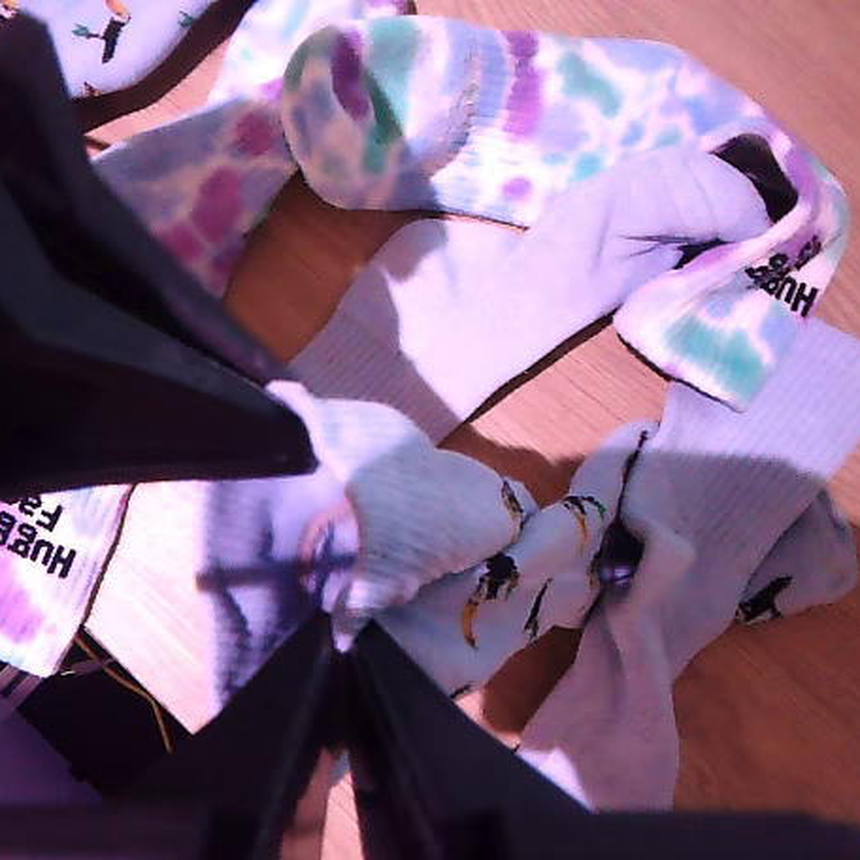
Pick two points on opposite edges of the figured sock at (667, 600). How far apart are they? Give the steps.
Actual size ~ 19.0 cm
Edges: (575, 768), (821, 322)
Apparent size = sqrt((821 - 575)**2 + (768 - 322)**2) = 509 px
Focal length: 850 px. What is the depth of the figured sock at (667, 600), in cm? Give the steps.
Distance from the camera = focal length * actual size / apparent size = 850 * 19.0 / 509 = 31.7 cm
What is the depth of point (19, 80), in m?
0.135
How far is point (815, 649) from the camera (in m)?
0.326
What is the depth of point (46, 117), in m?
0.138
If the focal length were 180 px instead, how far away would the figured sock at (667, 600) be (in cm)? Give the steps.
Distance from the camera = focal length * actual size / apparent size = 180 * 19.0 / 509 = 6.7 cm
